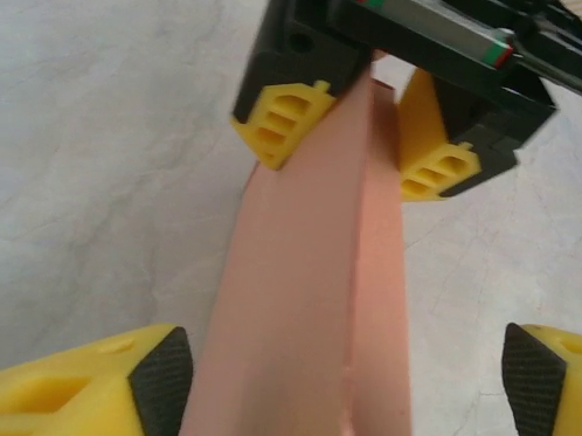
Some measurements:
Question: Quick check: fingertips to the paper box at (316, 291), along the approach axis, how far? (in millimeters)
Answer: 9 millimeters.

